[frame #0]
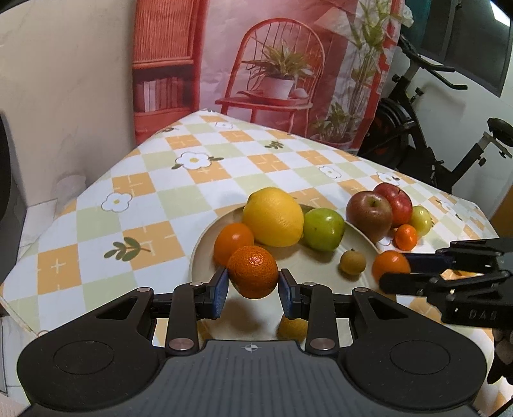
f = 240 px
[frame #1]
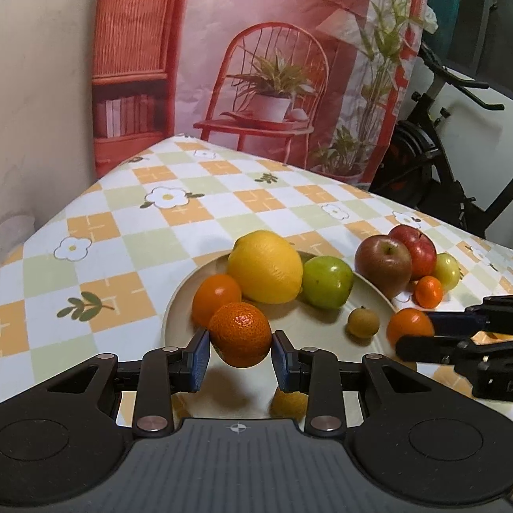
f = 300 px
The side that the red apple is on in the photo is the right.
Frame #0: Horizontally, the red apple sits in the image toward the right.
